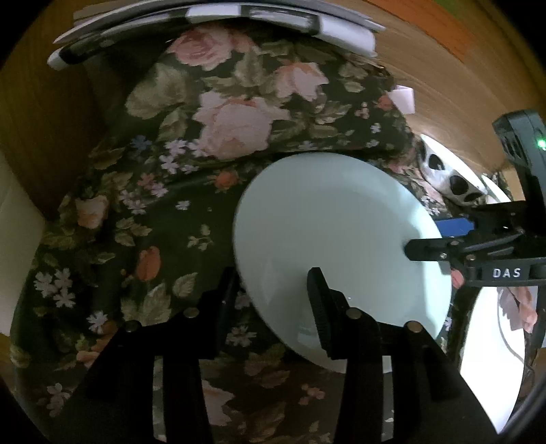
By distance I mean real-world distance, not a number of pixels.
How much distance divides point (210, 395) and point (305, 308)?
7.5cm

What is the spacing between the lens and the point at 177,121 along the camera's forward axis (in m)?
0.11

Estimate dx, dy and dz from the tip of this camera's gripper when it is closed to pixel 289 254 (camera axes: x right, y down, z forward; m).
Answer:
(0.011, -0.012, 0.004)

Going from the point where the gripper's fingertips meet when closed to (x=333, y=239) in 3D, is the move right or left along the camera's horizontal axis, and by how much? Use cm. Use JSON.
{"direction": "right", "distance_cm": 4.5}

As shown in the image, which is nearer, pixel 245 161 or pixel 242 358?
pixel 242 358

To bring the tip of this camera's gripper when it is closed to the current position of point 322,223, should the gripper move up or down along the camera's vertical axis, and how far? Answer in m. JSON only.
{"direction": "up", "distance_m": 0.032}

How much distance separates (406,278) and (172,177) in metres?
0.20

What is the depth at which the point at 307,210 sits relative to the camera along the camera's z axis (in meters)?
0.16

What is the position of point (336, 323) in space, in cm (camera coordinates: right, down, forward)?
(2.5, 4.0, 7.2)

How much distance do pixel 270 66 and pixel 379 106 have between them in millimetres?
99

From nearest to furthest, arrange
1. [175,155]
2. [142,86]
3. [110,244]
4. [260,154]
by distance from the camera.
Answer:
[142,86] → [110,244] → [175,155] → [260,154]

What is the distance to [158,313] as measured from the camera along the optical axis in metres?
0.10

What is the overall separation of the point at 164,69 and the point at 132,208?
4.01 inches

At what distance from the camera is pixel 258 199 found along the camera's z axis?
145mm

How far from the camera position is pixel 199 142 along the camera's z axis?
12.8 centimetres

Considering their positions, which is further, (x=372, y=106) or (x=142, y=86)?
(x=372, y=106)

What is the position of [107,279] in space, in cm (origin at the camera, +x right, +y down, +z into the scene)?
(-10.4, 3.7, 9.7)

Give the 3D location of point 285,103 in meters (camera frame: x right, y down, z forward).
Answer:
(0.009, -0.076, 0.122)

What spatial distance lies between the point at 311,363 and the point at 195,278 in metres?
0.08

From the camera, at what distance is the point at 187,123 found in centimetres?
11.5

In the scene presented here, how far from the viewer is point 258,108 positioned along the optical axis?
120 mm

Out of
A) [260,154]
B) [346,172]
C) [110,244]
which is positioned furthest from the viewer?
[346,172]

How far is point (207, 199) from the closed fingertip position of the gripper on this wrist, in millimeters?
71

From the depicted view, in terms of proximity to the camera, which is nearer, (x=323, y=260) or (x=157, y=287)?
(x=157, y=287)

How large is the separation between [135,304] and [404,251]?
0.662 feet

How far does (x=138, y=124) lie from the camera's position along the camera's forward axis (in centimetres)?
10.3

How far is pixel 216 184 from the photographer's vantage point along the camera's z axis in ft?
0.52
